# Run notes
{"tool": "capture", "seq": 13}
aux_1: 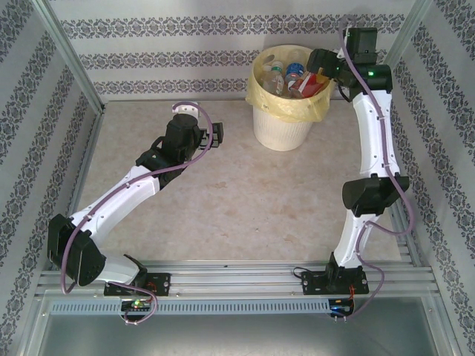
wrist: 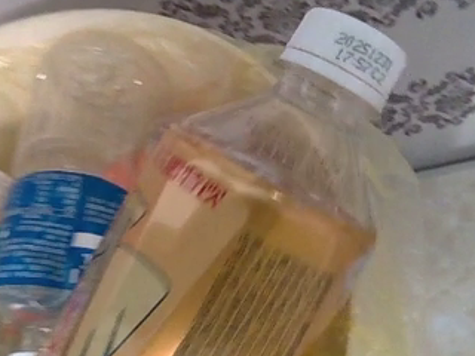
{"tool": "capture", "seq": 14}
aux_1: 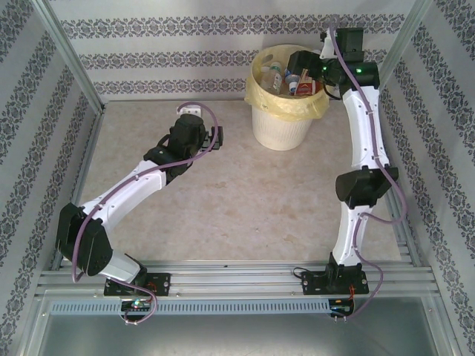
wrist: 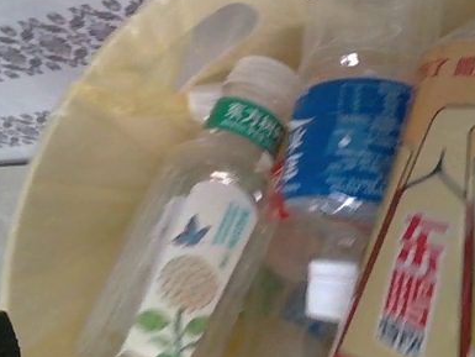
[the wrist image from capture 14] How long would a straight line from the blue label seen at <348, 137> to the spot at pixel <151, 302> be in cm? 10.0
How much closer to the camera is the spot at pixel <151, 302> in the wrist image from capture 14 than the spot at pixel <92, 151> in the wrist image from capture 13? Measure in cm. 4.1
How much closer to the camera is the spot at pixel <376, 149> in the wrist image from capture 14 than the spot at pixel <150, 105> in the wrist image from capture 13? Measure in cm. 9.8
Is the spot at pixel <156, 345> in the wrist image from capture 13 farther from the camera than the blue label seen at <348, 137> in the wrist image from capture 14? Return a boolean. false
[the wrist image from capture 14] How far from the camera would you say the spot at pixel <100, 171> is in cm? 25.6
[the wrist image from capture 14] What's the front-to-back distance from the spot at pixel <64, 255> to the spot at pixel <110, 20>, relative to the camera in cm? 16.6
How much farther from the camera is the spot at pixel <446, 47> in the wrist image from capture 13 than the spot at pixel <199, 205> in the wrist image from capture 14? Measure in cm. 21.2
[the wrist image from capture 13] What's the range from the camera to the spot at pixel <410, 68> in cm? 43.3
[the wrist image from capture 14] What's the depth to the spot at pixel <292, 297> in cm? 21.5
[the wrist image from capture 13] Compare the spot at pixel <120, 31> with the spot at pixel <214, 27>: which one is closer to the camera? spot at pixel <120, 31>
